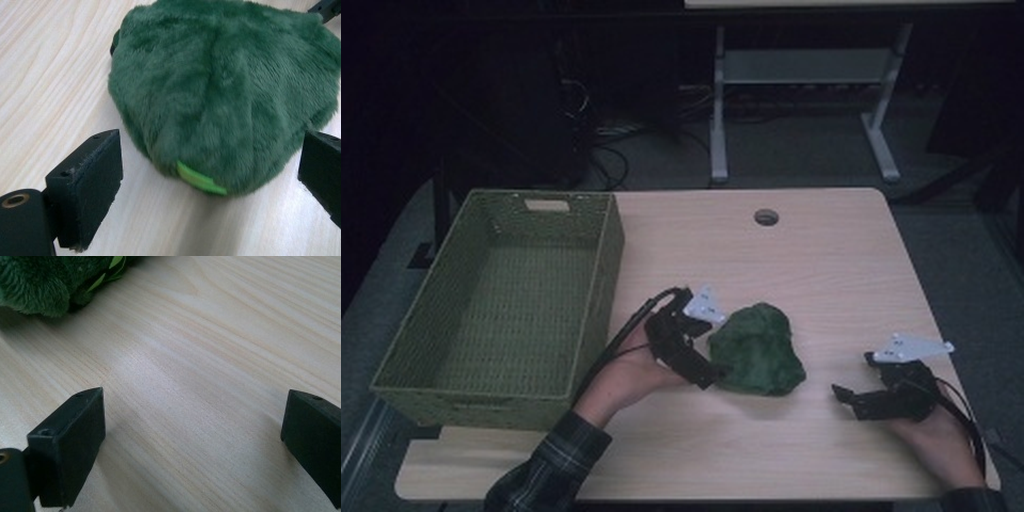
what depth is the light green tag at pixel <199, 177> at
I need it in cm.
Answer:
12.4 cm
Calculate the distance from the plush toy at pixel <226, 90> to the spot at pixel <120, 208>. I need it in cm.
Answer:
11.0 cm
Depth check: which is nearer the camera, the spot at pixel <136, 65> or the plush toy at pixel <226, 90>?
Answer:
The plush toy at pixel <226, 90>
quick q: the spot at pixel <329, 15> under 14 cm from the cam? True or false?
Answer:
False
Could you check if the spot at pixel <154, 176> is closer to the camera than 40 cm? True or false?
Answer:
True
